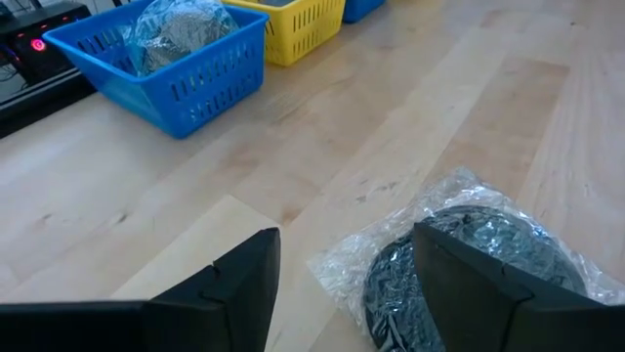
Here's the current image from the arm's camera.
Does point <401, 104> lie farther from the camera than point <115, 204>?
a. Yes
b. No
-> a. Yes
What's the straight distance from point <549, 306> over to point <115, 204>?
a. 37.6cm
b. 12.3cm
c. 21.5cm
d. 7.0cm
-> c. 21.5cm
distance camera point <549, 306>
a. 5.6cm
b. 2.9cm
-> a. 5.6cm
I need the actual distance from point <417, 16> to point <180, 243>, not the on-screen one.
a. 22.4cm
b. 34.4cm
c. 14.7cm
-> b. 34.4cm
